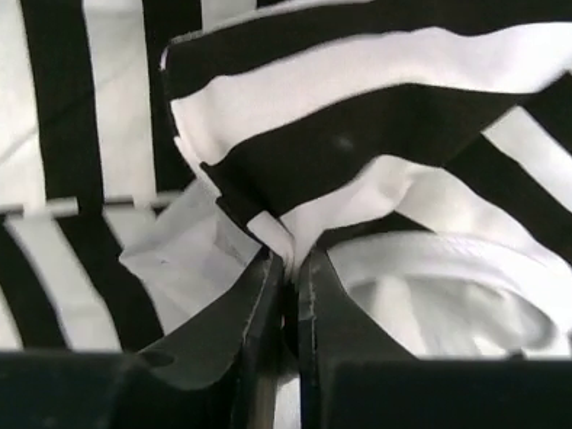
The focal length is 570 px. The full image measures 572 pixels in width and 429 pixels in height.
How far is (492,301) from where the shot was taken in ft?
0.618

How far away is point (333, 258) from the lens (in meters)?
0.186

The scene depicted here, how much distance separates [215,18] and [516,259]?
5.12 inches

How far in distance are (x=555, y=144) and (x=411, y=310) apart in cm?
7.7

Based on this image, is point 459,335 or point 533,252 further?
point 459,335

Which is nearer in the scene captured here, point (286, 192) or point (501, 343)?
point (286, 192)

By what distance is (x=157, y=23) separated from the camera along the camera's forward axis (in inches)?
7.90

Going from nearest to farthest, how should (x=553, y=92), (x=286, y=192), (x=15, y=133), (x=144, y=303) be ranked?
(x=286, y=192) → (x=553, y=92) → (x=15, y=133) → (x=144, y=303)

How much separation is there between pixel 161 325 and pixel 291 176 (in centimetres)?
9.9

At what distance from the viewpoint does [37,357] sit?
0.035 meters

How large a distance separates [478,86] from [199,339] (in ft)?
0.425

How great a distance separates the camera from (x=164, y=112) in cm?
21.0

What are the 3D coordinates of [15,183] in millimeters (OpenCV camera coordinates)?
(-101, -12, 218)

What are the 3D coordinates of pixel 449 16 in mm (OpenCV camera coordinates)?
(50, -61, 170)

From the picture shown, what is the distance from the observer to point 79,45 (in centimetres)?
20.3

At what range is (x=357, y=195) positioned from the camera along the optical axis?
0.547 ft

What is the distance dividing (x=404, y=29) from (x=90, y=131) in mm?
119

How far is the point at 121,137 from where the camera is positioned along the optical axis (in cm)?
21.4

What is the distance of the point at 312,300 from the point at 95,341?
162mm

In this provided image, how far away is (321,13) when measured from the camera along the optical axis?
16.8 cm

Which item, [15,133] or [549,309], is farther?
[15,133]

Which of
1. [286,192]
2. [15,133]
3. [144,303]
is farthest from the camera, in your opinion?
[144,303]

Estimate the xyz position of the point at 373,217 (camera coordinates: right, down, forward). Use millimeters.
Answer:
(27, 1, 175)
